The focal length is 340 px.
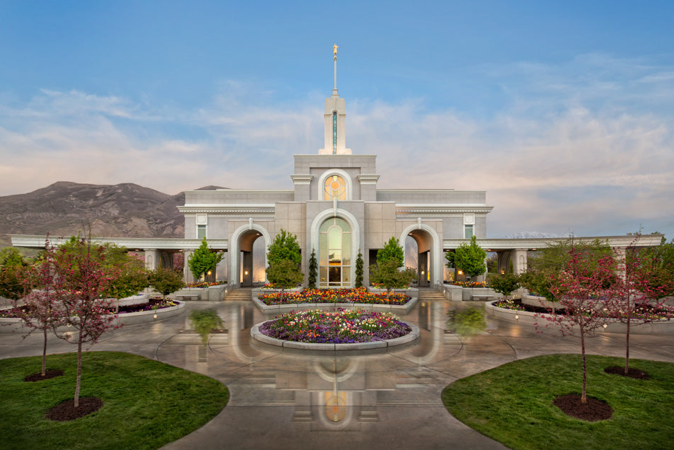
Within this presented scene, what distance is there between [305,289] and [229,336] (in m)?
14.5

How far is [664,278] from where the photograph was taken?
642 inches

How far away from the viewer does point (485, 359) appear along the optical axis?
1098cm

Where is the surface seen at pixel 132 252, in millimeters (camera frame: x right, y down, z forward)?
(-26191, 3555, 44049)

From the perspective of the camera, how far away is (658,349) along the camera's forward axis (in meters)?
12.5

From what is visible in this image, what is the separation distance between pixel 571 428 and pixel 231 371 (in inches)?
314

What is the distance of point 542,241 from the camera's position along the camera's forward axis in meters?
39.0

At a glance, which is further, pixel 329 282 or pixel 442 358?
pixel 329 282

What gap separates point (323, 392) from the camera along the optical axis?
8160mm

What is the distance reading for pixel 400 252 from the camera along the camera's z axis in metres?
31.1

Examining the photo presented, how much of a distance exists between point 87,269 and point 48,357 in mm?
6104

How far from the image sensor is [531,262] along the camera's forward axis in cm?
3022

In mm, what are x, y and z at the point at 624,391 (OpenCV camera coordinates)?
(6916, 3994, 8310)

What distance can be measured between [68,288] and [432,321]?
1565 cm

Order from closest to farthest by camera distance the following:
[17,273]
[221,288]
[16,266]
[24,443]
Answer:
[24,443] → [17,273] → [16,266] → [221,288]

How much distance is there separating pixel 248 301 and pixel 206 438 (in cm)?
2185

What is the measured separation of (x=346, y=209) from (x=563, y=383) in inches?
941

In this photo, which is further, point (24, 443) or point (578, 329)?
point (578, 329)

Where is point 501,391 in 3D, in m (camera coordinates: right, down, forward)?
(3.95, 3.97, 8.27)

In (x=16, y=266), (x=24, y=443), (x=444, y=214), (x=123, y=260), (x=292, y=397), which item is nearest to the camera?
(x=24, y=443)

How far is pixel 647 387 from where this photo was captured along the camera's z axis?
854cm

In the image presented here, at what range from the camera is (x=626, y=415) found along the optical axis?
7.03 metres

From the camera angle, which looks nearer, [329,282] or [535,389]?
[535,389]
